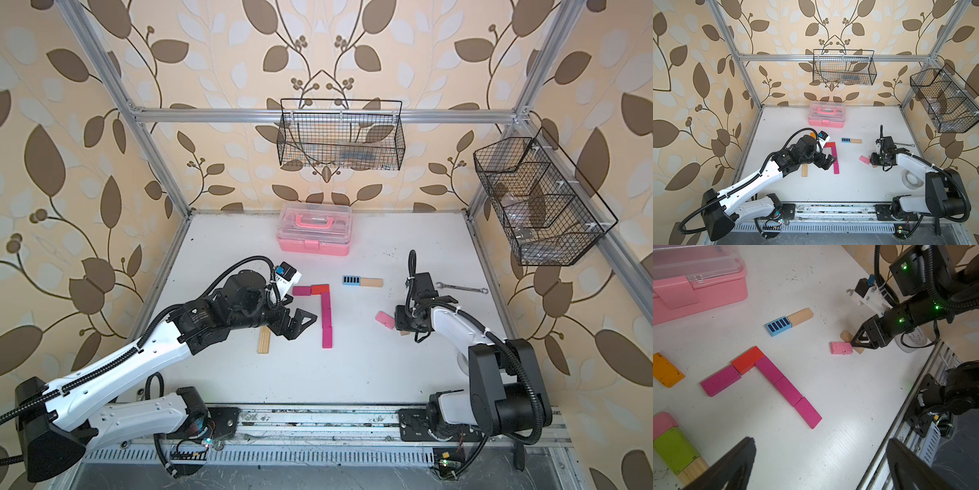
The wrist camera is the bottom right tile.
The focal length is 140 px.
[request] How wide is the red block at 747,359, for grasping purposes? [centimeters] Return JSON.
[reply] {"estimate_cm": 3.4}
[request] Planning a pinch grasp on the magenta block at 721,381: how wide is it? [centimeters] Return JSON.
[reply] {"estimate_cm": 3.4}
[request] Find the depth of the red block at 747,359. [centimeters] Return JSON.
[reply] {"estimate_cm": 28.5}
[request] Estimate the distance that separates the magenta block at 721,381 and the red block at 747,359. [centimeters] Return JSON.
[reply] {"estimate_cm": 5.9}
